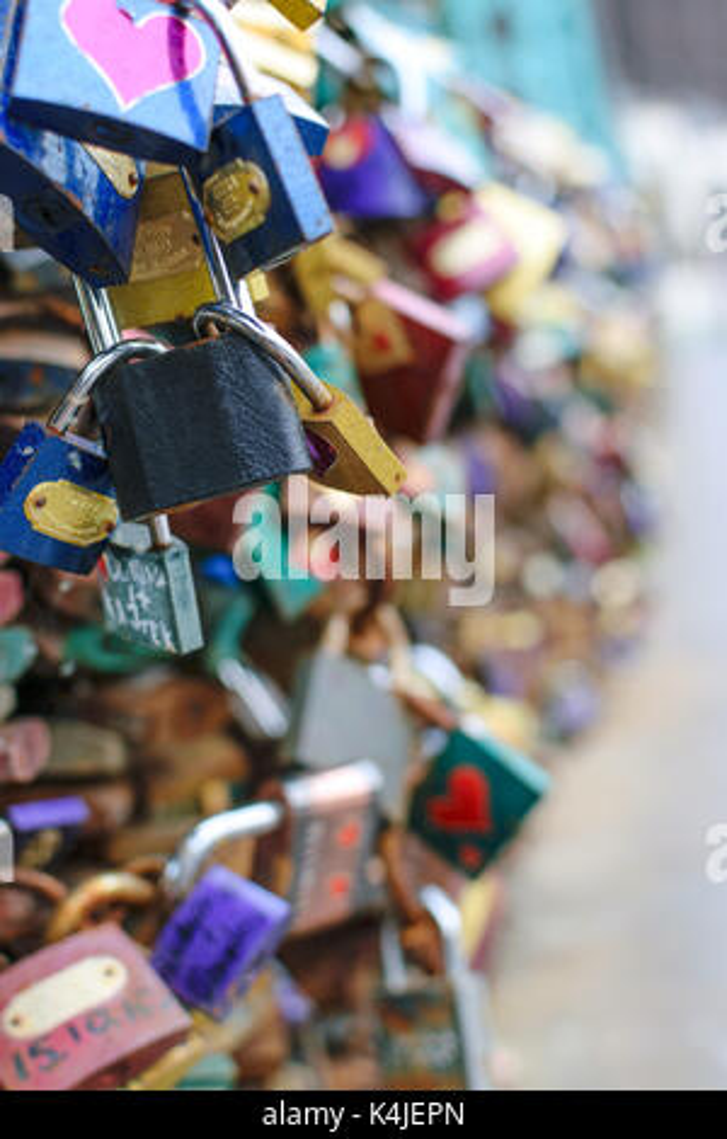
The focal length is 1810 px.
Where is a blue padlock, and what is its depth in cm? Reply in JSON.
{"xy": [260, 187], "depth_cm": 37.7}
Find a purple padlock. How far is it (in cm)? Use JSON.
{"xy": [219, 941], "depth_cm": 50.3}
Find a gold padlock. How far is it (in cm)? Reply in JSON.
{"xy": [321, 413], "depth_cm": 40.5}
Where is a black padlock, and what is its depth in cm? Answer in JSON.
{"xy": [197, 425], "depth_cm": 38.6}
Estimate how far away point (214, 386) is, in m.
0.387
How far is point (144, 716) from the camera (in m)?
0.601
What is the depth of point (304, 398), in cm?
40.4
